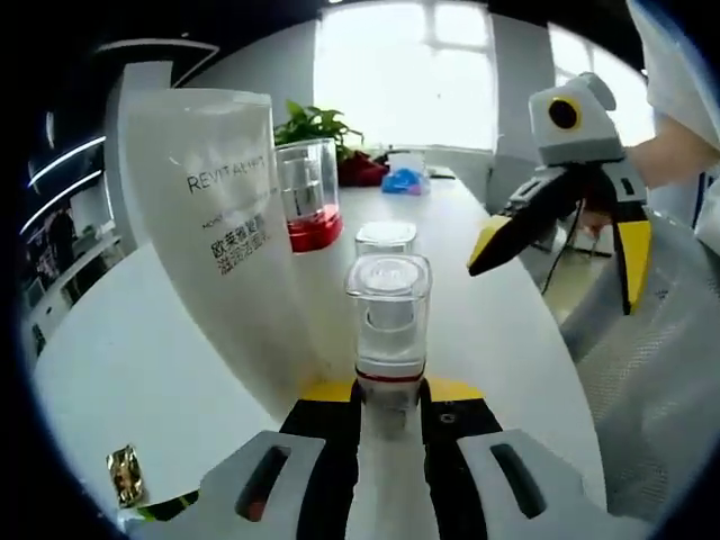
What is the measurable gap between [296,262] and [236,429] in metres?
0.144

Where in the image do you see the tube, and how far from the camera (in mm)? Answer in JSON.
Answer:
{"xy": [219, 214], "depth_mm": 47}

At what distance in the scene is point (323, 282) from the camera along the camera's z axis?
0.361ft

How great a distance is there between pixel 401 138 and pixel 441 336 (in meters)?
2.157

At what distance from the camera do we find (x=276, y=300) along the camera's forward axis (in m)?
0.072

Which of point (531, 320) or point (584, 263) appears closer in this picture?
point (531, 320)

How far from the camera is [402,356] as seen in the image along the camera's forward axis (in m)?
0.082

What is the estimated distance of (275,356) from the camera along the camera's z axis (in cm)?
7.3

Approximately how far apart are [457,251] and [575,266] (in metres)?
2.205

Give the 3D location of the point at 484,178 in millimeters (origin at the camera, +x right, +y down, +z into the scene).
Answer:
(956, -930, 1960)

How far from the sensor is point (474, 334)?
0.699 feet

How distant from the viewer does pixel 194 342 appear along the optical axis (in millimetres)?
199

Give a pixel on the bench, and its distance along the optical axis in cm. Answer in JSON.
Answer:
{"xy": [506, 326], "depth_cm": 21.7}

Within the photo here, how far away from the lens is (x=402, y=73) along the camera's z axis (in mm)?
1558

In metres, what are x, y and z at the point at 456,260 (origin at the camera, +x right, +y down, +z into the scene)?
(0.108, -0.025, 0.340)

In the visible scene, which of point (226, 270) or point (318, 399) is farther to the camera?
point (318, 399)

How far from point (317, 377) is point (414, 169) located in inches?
28.96

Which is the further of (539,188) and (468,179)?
(468,179)

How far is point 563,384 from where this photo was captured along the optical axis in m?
0.147
